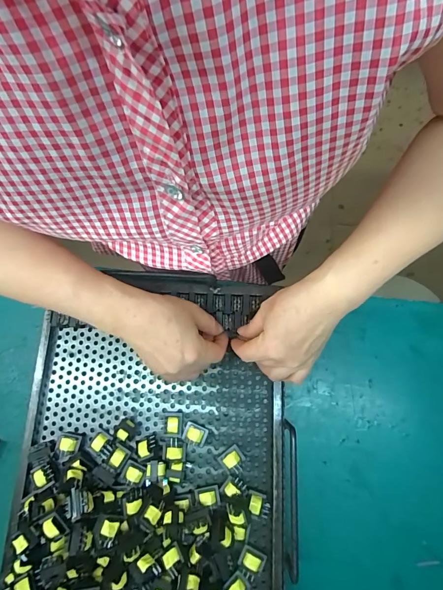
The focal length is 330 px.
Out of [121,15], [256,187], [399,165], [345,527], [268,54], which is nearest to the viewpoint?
[121,15]

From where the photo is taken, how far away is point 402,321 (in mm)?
392

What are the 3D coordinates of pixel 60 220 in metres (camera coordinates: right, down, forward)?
(-0.103, -0.048, 0.214)

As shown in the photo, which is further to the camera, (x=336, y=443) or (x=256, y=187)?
(x=336, y=443)

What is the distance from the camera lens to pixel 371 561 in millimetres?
342

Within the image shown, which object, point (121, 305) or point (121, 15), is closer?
point (121, 15)

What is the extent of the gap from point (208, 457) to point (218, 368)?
3.70 inches

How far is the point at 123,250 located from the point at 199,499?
0.26m

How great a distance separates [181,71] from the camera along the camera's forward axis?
14.6 cm

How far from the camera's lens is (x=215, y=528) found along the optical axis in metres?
0.32

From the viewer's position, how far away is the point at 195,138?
0.554ft

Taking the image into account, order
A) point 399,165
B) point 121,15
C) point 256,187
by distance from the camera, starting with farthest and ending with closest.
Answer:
point 399,165 > point 256,187 > point 121,15

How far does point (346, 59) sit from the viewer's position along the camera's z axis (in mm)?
141

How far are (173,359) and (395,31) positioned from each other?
264 millimetres

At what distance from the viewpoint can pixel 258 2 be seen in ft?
0.43

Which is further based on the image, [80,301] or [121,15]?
[80,301]

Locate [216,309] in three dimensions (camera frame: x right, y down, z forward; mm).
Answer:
(-6, 16, 380)

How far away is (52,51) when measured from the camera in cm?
13.2

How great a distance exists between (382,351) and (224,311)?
0.19 m

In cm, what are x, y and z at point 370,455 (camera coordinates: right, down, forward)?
(16.2, 17.4, 36.2)

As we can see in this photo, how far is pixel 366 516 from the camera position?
13.80 inches

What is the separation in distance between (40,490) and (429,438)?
1.357ft

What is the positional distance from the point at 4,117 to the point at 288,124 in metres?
0.13
